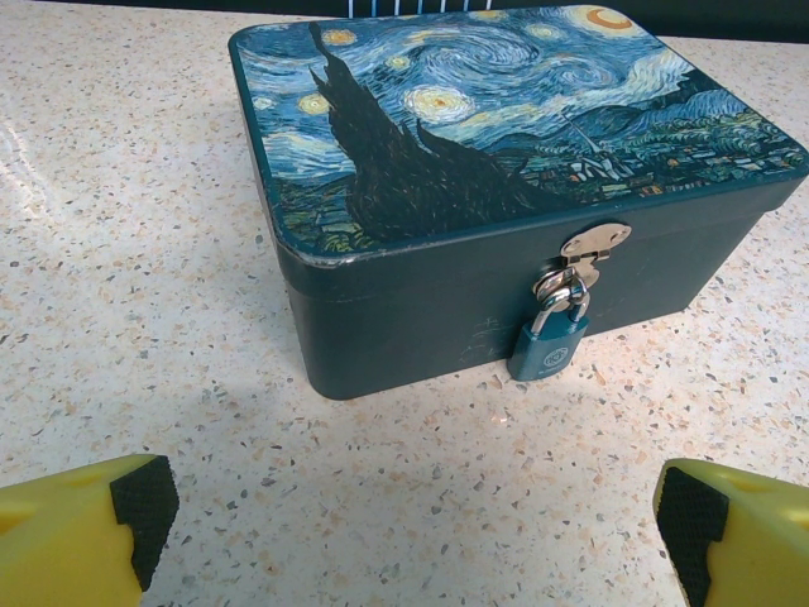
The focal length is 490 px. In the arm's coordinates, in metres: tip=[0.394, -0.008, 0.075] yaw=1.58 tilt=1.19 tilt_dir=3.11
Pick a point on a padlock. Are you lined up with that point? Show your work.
Padlock: pixel (549, 340)
Spot straight below the gripper: (392, 566)
Error right in the picture ≈ 0.050 m
Error up in the picture ≈ 0.065 m
Picture right, in the arm's axes = (cos(yaw), sin(yaw)) = (cos(1.58), sin(1.58)) = (-0.009, 1.000)
Picture up, in the arm's axes = (-sin(yaw), cos(yaw)) = (-1.000, -0.009)
Move = error right × picture right + error up × picture up = 0.050 × (-0.009, 1.000) + 0.065 × (-1.000, -0.009) = (-0.065, 0.049) m
Goal = tip + move = (0.394, -0.008) + (-0.065, 0.049) = (0.329, 0.041) m
Length of the move = √((-0.065)² + 0.049²) = 0.081 m
Lined up (within 0.02 m)? 0.081 ≥ 0.02, so no
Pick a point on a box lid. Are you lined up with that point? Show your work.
Box lid: pixel (406, 133)
Spot straight below the gripper: (392, 566)
Error right in the picture ≈ -0.003 m
Error up in the picture ≈ 0.102 m
Picture right, in the arm's axes = (cos(yaw), sin(yaw)) = (cos(1.58), sin(1.58)) = (-0.009, 1.000)
Picture up, in the arm's axes = (-sin(yaw), cos(yaw)) = (-1.000, -0.009)
Move = error right × picture right + error up × picture up = -0.003 × (-0.009, 1.000) + 0.102 × (-1.000, -0.009) = (-0.102, -0.004) m
Goal = tip + move = (0.394, -0.008) + (-0.102, -0.004) = (0.292, -0.012) m
Length of the move = √((-0.102)² + (-0.004)²) = 0.102 m
Lined up (within 0.02 m)? 0.102 ≥ 0.02, so no
